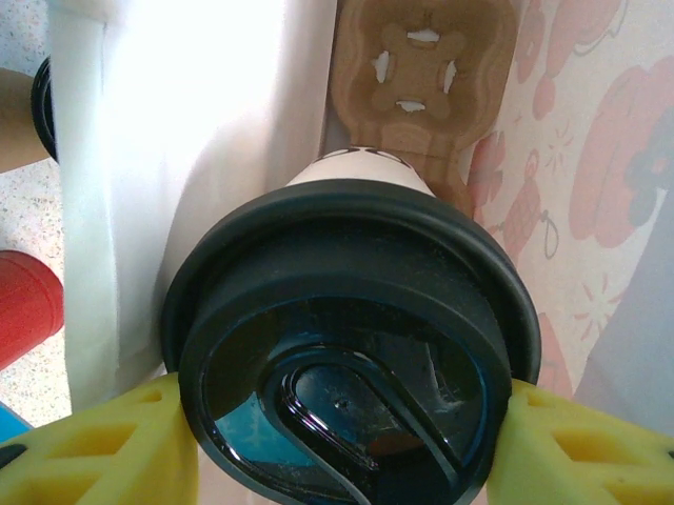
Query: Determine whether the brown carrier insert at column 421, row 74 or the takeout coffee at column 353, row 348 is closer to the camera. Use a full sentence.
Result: Between the takeout coffee at column 353, row 348 and the brown carrier insert at column 421, row 74, the nearer to the camera turns out to be the takeout coffee.
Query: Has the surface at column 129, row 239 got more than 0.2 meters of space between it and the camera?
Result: no
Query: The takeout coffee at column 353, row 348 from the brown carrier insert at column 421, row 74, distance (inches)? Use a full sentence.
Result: The segment joining the takeout coffee at column 353, row 348 and the brown carrier insert at column 421, row 74 has a length of 9.9 inches.
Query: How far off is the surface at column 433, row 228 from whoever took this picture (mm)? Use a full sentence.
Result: The surface at column 433, row 228 is at a depth of 79 millimeters.
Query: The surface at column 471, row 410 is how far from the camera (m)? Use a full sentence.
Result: In camera coordinates, the surface at column 471, row 410 has a depth of 0.083 meters.
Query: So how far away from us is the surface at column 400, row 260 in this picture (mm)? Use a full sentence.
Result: Seen from the camera, the surface at column 400, row 260 lies at a depth of 75 millimeters.
